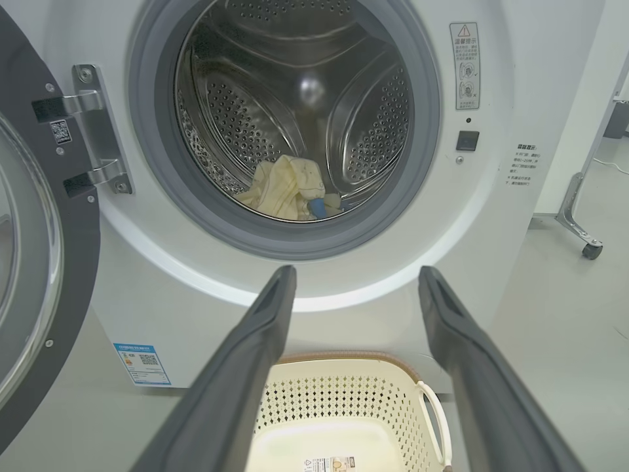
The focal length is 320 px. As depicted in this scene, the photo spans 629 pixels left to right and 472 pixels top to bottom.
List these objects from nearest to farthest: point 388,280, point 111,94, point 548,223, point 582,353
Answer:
point 111,94 → point 388,280 → point 582,353 → point 548,223

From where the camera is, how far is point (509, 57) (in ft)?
0.856

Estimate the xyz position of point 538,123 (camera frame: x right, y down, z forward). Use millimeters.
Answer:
(219, -111, 282)

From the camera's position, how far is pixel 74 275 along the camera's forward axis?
0.331 meters

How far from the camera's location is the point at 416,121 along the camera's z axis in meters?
0.309

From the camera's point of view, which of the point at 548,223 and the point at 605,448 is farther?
the point at 548,223

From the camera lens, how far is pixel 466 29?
0.859ft

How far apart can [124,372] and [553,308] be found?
951 millimetres

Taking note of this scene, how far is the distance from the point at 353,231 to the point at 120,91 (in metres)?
0.278

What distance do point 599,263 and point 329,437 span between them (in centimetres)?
97.8

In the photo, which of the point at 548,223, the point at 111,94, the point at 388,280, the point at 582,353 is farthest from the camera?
the point at 548,223

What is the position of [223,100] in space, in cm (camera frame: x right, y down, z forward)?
(-17.6, -26.5, 64.1)

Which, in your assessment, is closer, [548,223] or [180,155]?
[180,155]

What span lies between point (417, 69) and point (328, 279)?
0.893 feet

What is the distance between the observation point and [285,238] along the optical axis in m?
0.415

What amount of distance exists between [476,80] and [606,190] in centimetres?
173.5

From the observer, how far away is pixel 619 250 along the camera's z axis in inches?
37.19

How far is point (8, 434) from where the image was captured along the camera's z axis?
293mm

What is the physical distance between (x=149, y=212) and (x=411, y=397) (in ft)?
1.367

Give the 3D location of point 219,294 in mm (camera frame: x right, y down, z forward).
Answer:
(-123, 78, 442)

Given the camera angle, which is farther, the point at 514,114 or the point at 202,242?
the point at 202,242

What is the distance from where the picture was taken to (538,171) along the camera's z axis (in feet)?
1.007

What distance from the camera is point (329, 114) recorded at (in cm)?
64.6
